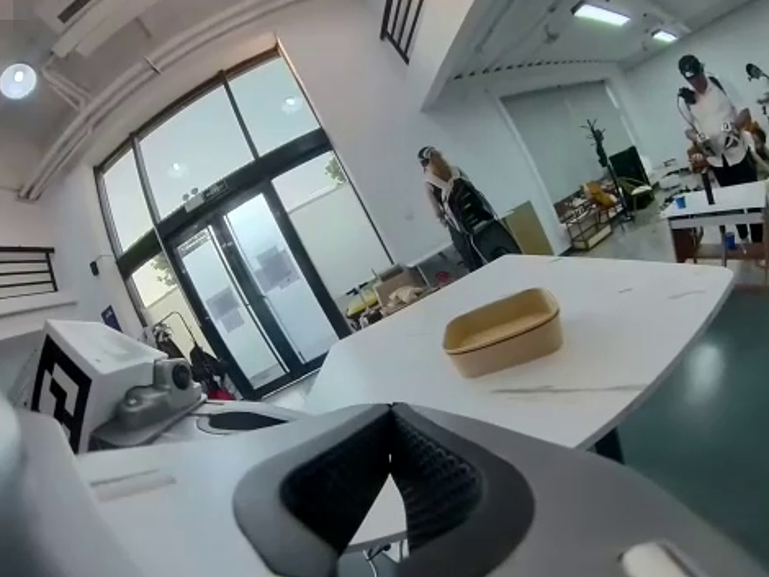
1. From this photo, how wide is the container at pixel x=504, y=347?
a. 3.8cm
b. 1.9cm
c. 15.2cm
d. 7.6cm
c.
